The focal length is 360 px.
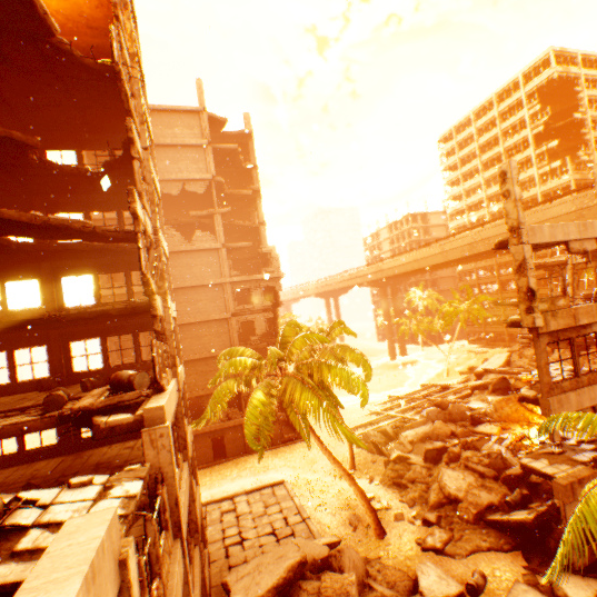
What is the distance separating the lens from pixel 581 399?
12.4 meters

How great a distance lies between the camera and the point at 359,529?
1782 centimetres

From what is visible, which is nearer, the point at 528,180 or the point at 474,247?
the point at 474,247

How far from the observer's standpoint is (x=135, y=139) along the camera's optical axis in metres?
11.6

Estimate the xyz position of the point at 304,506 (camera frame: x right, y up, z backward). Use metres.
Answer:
(0.37, -12.28, -20.91)

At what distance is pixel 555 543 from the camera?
13246 mm

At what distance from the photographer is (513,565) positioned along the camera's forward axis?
13835 millimetres

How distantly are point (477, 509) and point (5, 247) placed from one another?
22705 millimetres

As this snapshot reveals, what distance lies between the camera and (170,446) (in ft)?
27.5

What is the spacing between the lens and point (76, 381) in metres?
16.8

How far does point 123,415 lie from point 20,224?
658 cm

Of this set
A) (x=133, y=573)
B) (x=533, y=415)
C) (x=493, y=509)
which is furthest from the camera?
(x=533, y=415)

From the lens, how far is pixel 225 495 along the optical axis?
76.0ft

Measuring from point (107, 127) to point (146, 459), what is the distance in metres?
15.8

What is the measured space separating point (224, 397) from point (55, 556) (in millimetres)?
15333

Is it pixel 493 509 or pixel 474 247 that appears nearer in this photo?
pixel 493 509

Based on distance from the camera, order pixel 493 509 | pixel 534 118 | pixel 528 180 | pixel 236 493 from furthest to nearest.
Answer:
1. pixel 528 180
2. pixel 534 118
3. pixel 236 493
4. pixel 493 509

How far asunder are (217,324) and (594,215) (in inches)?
1398

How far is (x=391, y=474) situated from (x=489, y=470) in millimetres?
5574

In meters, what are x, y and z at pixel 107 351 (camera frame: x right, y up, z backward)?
(-8.97, -2.52, -17.28)

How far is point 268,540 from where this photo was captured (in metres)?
18.0

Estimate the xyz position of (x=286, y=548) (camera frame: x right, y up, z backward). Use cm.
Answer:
(-44, -953, -1352)

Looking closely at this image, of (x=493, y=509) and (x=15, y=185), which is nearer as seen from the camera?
(x=15, y=185)
